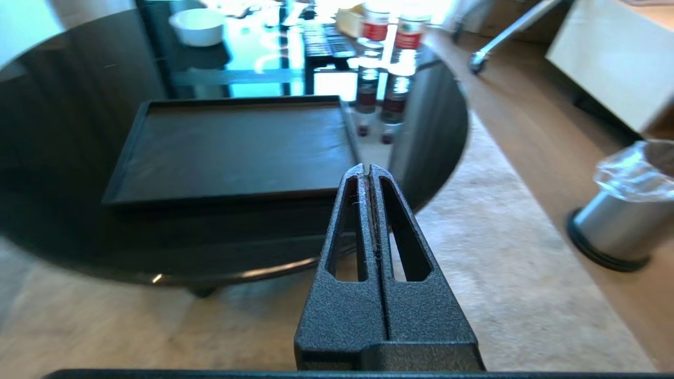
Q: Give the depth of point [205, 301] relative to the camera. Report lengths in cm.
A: 83.1
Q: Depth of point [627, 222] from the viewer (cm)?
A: 89.8
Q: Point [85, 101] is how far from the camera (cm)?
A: 61.8
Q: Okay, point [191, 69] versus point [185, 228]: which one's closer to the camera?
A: point [185, 228]
